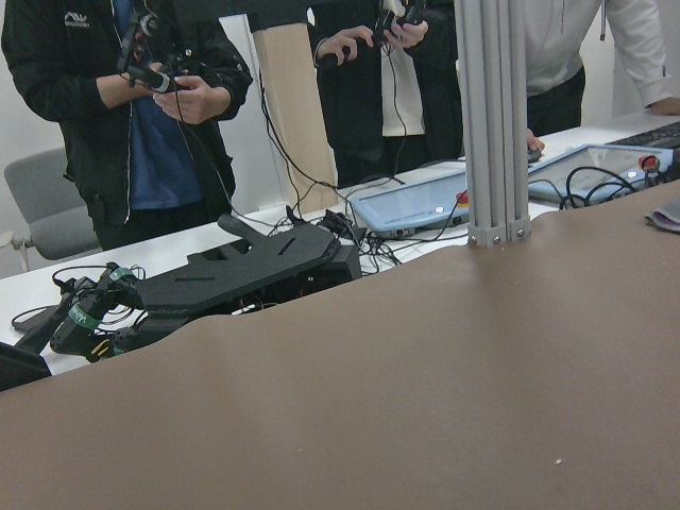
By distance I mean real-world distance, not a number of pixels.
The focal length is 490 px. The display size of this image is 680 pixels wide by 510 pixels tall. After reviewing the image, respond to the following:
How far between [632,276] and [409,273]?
0.671 ft

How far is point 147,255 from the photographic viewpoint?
38.20 inches

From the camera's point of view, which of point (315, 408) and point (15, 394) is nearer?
point (315, 408)

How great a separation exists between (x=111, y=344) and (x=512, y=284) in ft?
1.49

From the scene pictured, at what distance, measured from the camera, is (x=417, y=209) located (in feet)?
2.90

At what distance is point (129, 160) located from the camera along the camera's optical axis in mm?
1023

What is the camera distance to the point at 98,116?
0.99 metres

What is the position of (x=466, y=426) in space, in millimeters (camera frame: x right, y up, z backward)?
(83, -111, -325)

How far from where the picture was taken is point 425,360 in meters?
0.39

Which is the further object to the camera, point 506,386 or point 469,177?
point 469,177

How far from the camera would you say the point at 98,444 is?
36.5 centimetres

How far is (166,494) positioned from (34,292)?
2.381 feet

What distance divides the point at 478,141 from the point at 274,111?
569 millimetres

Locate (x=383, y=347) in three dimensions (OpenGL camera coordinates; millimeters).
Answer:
(36, -75, -414)

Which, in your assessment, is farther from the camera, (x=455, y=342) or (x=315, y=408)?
(x=455, y=342)

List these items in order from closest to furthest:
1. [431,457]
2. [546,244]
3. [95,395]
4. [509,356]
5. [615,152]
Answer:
[431,457]
[509,356]
[95,395]
[546,244]
[615,152]

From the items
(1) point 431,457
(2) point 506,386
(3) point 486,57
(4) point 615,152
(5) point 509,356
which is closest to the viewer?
(1) point 431,457

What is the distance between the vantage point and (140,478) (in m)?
0.33

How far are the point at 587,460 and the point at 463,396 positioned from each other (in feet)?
0.28

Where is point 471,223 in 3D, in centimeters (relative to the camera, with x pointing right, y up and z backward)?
(14.6, 3.8, -55.3)

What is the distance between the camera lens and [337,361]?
0.41 metres

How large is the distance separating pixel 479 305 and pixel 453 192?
1.669 feet

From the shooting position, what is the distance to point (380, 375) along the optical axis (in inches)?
15.08
